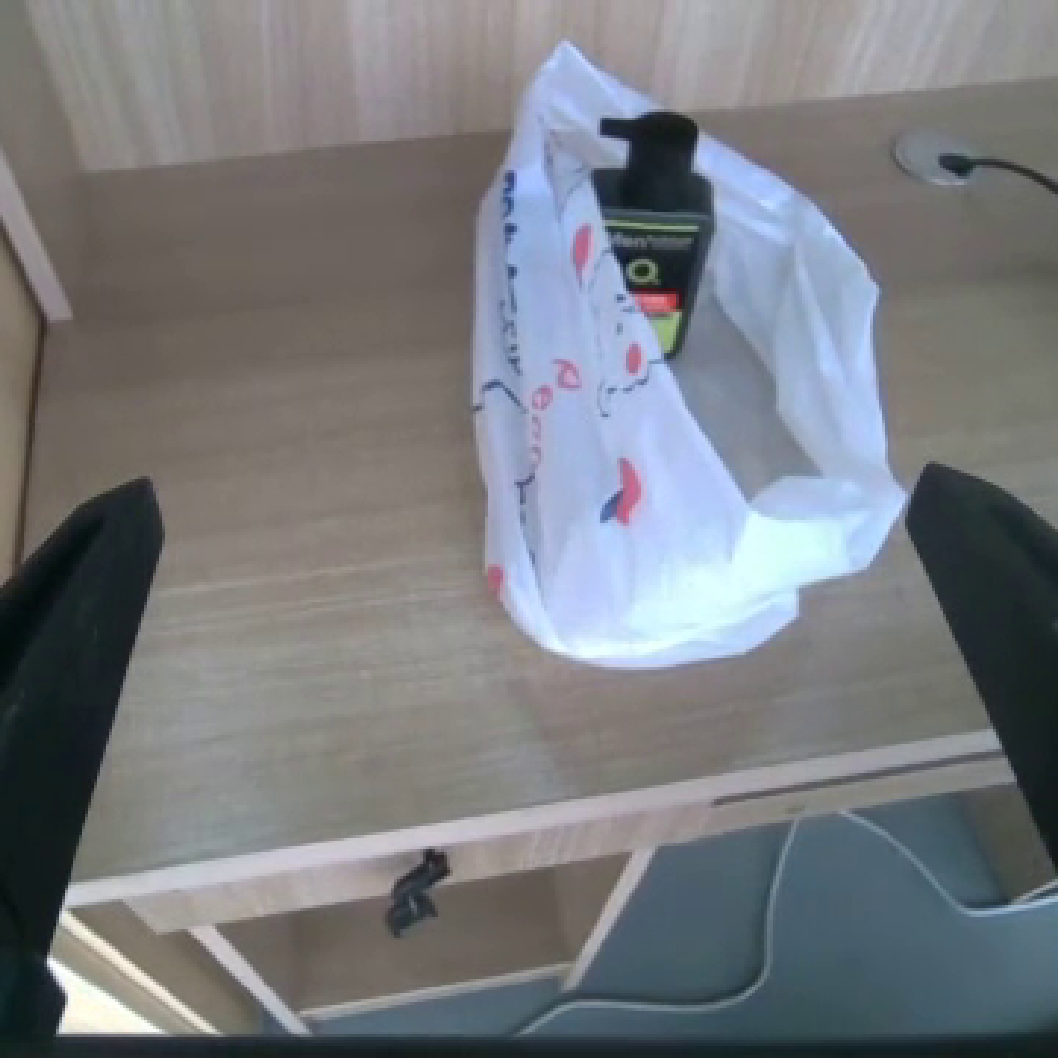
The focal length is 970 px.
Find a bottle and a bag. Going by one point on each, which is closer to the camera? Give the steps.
Bottle: at (653, 195), depth ≈ 44.5 cm
Bag: at (680, 509), depth ≈ 32.5 cm
Depths: 32.5 < 44.5
Closer: bag
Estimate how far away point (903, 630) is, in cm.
43.6
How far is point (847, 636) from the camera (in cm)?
43.3
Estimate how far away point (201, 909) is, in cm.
47.5
